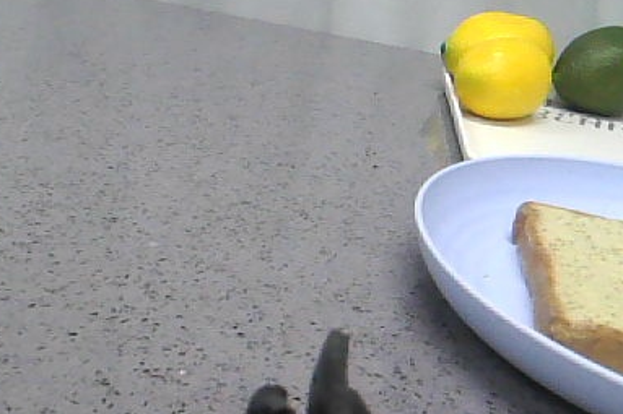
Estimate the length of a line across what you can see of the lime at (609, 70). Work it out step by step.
Physical size ~ 6.6 cm
Edge pixels: (609, 26), (609, 116)
Size in the image = 116 - 26 = 90 px
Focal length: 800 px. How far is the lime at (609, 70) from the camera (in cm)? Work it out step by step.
Depth = focal length * physical size / size in the image = 800 * 6.6 / 90 = 58.7 cm
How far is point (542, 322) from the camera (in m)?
0.287
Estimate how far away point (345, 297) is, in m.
0.307
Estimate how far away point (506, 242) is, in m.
0.365
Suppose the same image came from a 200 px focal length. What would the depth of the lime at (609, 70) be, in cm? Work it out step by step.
Depth = focal length * physical size / size in the image = 200 * 6.6 / 90 = 14.7 cm
